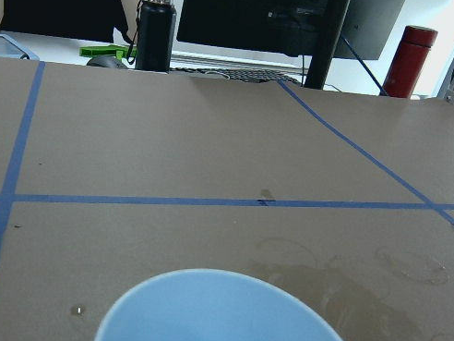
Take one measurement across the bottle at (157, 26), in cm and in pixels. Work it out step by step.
Actual span ≈ 7.4 cm
Endpoints: (137, 26), (175, 27)
Apparent span = √((175 − 137)² + (27 − 26)²) = 38 px
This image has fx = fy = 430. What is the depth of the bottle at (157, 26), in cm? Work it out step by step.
Depth = focal length × actual span ÷ apparent span = 430 × 7.4 ÷ 38 = 83.7 cm
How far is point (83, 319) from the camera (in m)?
0.235
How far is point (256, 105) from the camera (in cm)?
62.7
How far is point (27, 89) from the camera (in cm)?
53.8
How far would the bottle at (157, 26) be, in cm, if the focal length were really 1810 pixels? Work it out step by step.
Depth = focal length × actual span ÷ apparent span = 1810 × 7.4 ÷ 38 = 352.5 cm
